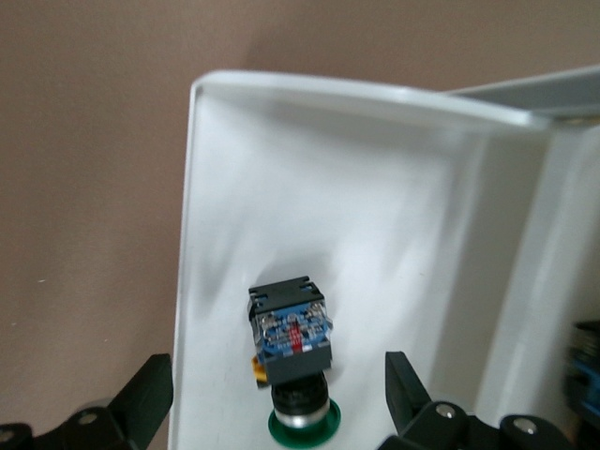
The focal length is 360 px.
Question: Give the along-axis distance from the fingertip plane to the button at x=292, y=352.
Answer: approx. 7 mm

